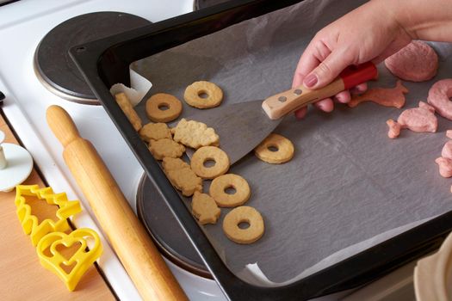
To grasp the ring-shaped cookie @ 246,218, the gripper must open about 0.040 m.
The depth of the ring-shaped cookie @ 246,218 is 0.940 m.
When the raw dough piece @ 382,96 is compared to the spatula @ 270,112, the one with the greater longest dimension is the spatula.
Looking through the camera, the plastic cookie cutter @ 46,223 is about 0.913 m away.
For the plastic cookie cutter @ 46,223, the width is 0.058 m.
